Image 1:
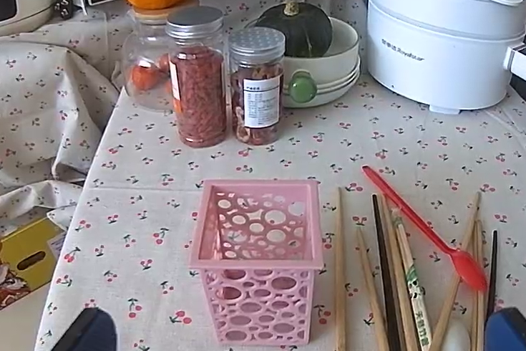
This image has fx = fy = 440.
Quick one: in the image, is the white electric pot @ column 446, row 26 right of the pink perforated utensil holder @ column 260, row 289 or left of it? right
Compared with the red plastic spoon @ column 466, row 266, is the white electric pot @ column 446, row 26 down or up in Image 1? up
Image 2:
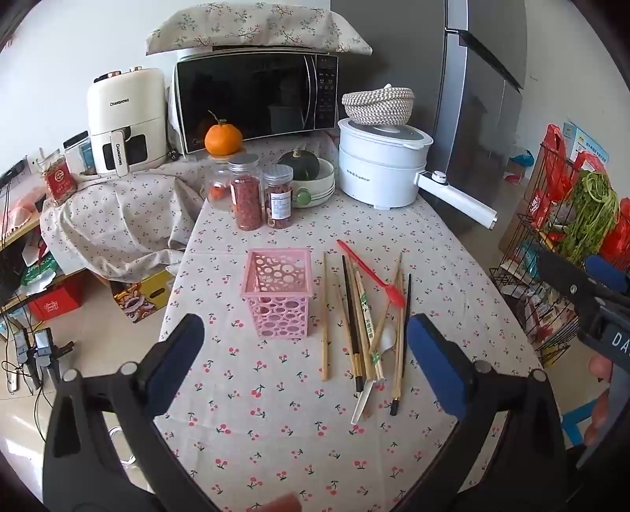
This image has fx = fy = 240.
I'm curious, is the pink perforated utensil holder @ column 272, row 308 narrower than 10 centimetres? yes
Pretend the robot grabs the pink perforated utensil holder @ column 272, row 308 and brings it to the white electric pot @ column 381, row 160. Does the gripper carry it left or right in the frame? right
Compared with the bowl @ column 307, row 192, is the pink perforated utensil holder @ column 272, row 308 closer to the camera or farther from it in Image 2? closer
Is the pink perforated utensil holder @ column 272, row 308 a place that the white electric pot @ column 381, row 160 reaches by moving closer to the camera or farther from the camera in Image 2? closer
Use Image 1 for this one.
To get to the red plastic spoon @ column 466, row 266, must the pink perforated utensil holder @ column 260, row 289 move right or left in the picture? right
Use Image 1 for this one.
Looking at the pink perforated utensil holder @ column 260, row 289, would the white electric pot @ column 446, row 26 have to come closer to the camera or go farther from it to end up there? closer
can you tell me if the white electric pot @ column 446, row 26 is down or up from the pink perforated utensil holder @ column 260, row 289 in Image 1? up
